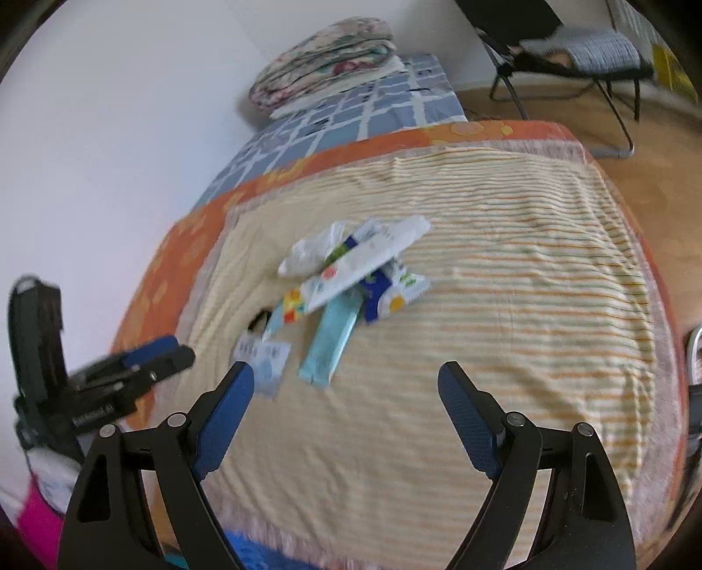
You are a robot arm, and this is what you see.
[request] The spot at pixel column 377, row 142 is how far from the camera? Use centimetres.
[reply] ~45.3 centimeters.
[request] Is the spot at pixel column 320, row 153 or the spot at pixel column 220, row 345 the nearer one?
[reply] The spot at pixel column 220, row 345.
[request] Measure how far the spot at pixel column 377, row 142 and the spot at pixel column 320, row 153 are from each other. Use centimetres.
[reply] ~14.0 centimeters.
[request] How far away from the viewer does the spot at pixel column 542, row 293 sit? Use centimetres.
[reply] ~18.3 centimeters.
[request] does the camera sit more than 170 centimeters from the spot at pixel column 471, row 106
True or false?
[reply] False.
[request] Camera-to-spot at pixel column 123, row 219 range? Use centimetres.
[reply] ~65.8 centimeters.
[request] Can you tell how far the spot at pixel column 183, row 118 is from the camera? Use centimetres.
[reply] ~81.6 centimeters.
